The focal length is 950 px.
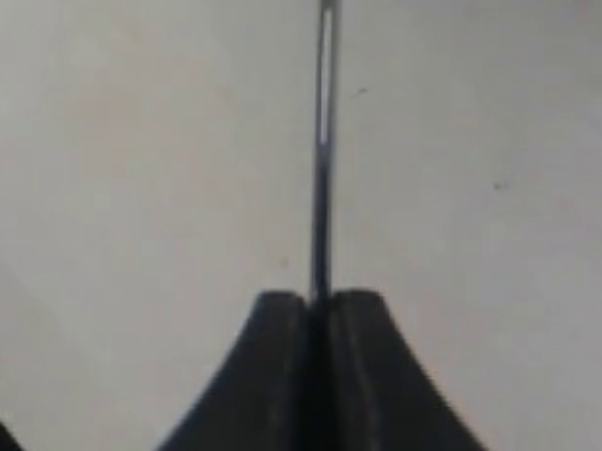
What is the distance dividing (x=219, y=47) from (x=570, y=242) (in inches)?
3.82

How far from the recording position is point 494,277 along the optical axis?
210 millimetres

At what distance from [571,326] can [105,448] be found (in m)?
0.14

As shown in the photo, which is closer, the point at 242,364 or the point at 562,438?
the point at 242,364

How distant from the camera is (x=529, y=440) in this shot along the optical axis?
213 millimetres

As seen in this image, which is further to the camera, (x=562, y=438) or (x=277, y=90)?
(x=277, y=90)

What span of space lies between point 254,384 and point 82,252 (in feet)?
0.61

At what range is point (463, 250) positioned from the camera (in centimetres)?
21.2

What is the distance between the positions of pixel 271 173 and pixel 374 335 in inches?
5.23

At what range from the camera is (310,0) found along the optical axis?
0.22 metres

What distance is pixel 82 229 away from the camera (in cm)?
27.0

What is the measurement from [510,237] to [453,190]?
1.6cm

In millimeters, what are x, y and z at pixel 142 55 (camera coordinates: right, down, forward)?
(-42, -45, 248)

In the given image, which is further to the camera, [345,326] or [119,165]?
[119,165]

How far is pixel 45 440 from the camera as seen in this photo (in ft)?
0.96

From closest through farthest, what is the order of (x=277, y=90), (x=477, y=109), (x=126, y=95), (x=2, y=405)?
(x=477, y=109), (x=277, y=90), (x=126, y=95), (x=2, y=405)

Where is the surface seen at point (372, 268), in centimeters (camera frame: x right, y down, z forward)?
(1.7, 1.0, 22.5)

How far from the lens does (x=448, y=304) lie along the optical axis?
0.710ft

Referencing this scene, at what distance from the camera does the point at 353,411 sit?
0.09 metres

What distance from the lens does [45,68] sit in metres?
0.27

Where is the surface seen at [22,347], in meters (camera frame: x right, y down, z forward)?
(-0.082, 0.035, 0.291)

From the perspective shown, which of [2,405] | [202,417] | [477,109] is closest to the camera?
[202,417]

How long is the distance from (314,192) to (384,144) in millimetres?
22
